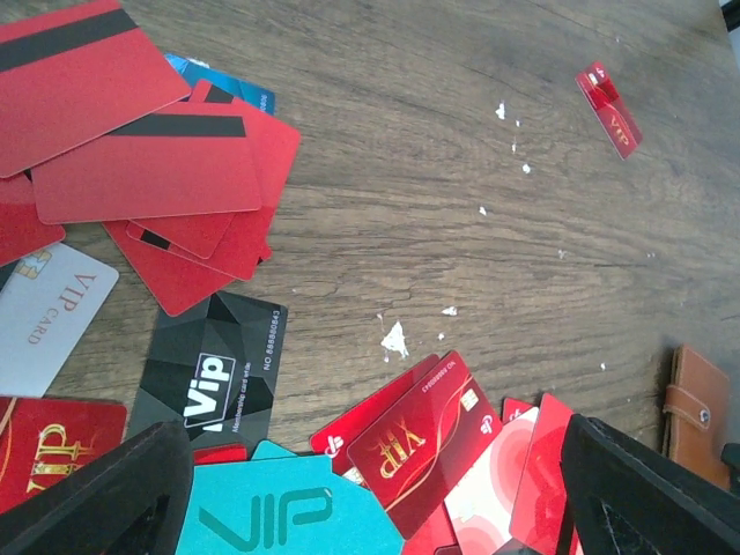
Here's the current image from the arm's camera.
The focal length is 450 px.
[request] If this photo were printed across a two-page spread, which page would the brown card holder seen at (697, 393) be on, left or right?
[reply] right
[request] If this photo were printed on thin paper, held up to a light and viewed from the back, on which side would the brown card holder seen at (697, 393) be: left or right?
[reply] left
